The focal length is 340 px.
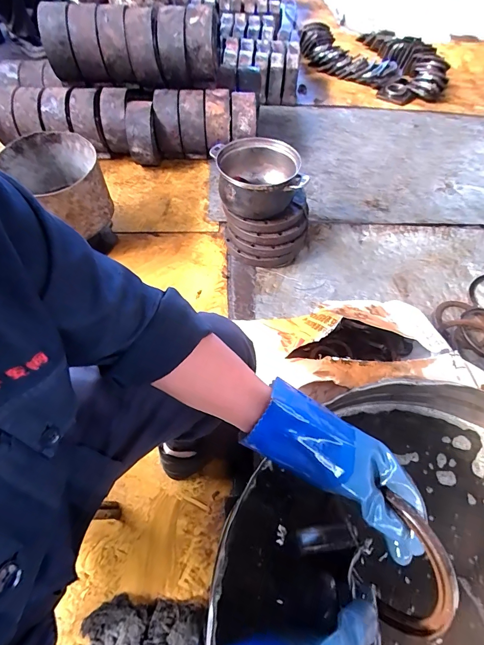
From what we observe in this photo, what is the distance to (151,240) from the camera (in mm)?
1097

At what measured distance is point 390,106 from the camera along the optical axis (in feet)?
4.774

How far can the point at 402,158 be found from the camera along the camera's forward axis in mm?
1292

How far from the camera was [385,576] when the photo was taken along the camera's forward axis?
0.434 metres

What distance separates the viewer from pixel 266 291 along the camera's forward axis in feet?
3.167

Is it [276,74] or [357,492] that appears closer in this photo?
[357,492]

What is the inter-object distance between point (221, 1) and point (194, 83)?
1.252m

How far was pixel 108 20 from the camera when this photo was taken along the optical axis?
3.611ft

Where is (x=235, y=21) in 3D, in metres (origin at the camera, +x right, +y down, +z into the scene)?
(-0.035, -1.595, 1.822)

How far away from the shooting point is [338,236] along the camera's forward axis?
3.473 ft

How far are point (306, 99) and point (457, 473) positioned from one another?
1.702 m

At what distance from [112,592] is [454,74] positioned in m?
2.119

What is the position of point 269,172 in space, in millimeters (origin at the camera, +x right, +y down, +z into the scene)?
(77, -420, 960)

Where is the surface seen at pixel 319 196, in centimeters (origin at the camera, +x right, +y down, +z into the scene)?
(26.8, -43.3, 118.7)

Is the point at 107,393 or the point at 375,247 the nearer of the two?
the point at 107,393

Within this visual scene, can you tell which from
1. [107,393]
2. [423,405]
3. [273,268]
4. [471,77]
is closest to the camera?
[107,393]

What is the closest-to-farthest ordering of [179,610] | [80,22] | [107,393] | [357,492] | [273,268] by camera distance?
[357,492], [107,393], [179,610], [273,268], [80,22]

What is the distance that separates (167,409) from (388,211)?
104.9cm

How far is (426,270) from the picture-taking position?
1.007 m

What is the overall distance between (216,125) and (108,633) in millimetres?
1382

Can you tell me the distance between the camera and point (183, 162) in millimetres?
1310

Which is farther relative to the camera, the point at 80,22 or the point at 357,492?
the point at 80,22

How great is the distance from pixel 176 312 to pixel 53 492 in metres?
0.192
